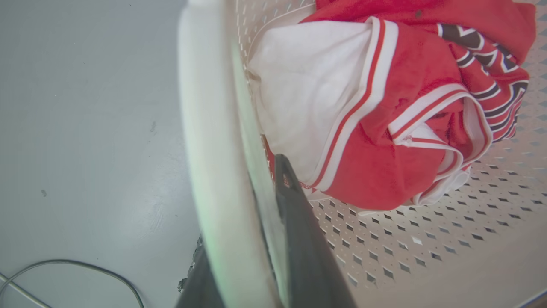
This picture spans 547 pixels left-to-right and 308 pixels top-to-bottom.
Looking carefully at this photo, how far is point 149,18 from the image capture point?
32.7cm

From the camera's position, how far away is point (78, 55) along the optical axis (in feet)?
1.073

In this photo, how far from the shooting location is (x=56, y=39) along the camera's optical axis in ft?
1.058

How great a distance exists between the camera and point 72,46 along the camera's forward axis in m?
0.325

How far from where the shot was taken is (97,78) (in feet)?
1.092

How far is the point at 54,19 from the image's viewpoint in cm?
31.9

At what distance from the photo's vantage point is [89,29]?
12.78 inches

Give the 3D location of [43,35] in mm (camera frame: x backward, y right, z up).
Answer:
(-320, -377, 185)

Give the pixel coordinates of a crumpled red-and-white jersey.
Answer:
(384,128)

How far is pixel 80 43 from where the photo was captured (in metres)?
0.326
